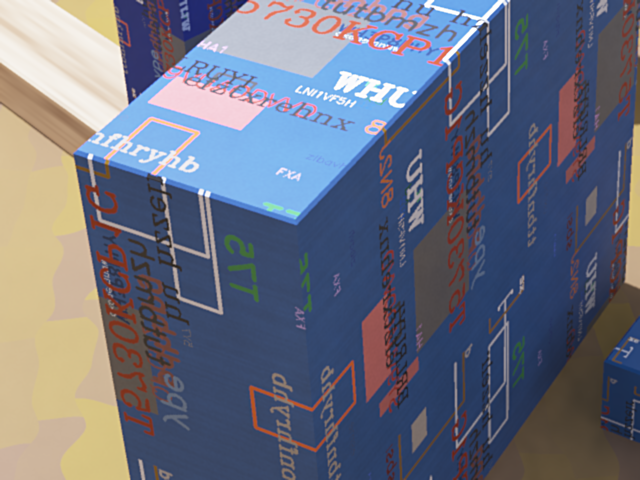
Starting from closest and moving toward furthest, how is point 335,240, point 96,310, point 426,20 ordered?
point 335,240
point 426,20
point 96,310

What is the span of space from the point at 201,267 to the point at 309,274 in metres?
0.028

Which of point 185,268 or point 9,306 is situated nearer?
point 185,268

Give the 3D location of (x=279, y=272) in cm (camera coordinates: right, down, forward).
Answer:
(-0.9, 0.7, 40.5)

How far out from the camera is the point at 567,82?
20.20 inches

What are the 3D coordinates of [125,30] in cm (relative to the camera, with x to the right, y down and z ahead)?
(-6.4, -6.9, 60.4)

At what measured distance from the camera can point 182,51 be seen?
1.905 ft

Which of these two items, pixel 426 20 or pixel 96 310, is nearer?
pixel 426 20

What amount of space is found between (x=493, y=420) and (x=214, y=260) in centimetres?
15.3

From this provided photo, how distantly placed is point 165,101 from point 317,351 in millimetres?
69

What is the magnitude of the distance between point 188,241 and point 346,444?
0.231ft

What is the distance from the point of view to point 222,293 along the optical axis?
419mm

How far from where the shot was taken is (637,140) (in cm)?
67.8

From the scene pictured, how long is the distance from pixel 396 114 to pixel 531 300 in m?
0.132

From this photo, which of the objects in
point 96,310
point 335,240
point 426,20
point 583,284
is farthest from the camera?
point 96,310

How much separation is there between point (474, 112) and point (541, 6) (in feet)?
0.130

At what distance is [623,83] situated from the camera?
55.5 cm

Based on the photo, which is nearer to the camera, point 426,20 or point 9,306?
point 426,20

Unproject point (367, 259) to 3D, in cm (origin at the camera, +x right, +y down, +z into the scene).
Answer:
(1.1, 0.5, 43.0)

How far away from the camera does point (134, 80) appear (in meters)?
0.615

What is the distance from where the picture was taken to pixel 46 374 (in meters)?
0.596

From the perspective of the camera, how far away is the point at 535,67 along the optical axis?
48.9 centimetres

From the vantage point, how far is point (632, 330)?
552 mm
